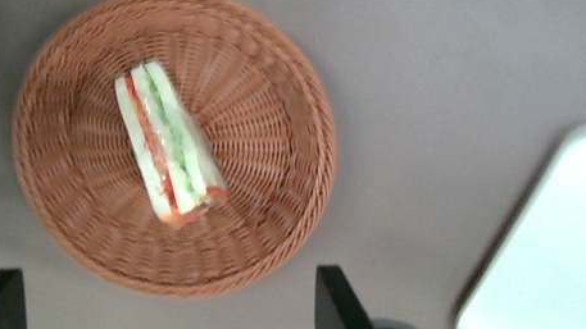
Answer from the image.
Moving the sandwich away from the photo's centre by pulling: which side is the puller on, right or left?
left
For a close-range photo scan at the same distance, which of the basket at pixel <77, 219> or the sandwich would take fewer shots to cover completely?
the sandwich
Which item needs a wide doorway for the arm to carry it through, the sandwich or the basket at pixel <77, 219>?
the basket
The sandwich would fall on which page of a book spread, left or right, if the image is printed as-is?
left
